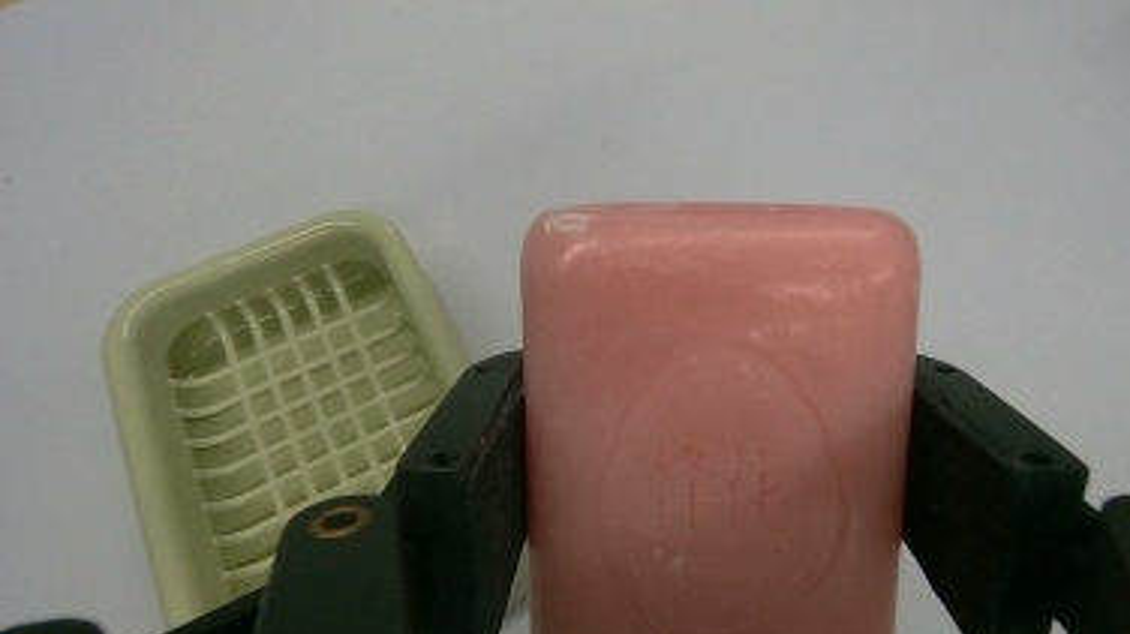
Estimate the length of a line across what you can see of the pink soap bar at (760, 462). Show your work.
Actual size ~ 4.8 cm
Opposite edges: (530, 462), (903, 462)
Size in pixels = 903 - 530 = 373 px
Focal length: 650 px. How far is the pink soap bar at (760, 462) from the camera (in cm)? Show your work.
Distance = focal length * actual size / size in pixels = 650 * 4.8 / 373 = 8.4 cm
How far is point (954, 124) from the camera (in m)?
0.255
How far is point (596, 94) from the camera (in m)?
0.255
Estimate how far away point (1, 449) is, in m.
0.195
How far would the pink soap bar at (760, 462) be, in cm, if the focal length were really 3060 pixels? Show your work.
Distance = focal length * actual size / size in pixels = 3060 * 4.8 / 373 = 39.4 cm
